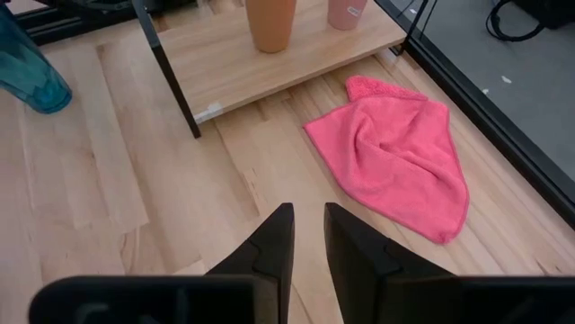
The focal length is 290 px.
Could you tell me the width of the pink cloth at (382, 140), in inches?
9.3
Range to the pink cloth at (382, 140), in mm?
442
